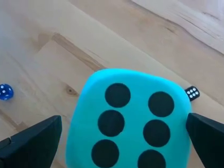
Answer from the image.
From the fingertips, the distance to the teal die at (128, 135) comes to 7 mm.
